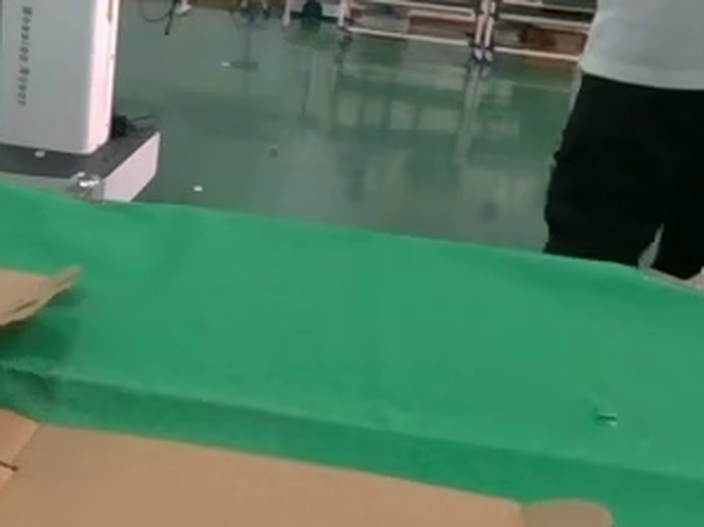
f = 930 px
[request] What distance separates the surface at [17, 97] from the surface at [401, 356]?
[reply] about 2.17 m
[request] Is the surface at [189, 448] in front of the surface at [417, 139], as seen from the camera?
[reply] yep
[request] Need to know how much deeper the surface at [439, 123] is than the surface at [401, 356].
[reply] about 4.08 m
